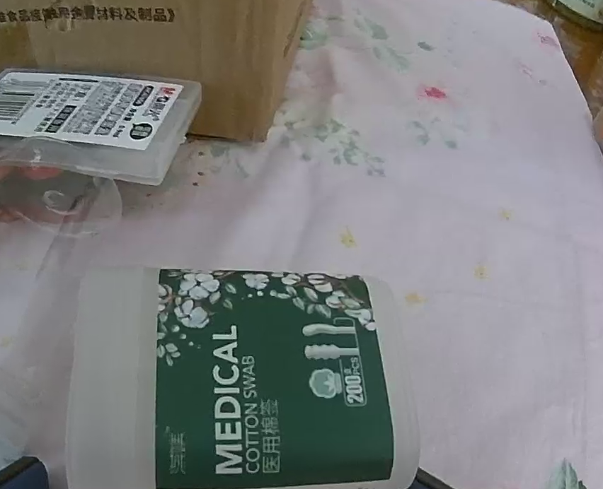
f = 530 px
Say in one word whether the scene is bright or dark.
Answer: Bright
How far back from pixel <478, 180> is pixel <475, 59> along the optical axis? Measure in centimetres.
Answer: About 7.8 cm.
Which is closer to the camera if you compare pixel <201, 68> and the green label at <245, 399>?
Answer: The green label at <245, 399>.
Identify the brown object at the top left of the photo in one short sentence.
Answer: It is a cardboard box with dark printing on its side.
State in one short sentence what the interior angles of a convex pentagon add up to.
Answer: The interior angles of a convex pentagon add up to 540 degrees.
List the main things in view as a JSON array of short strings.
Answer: ["container of cotton swabs", "cardboard box", "clear plastic case with a white label", "floral tablecloth"]
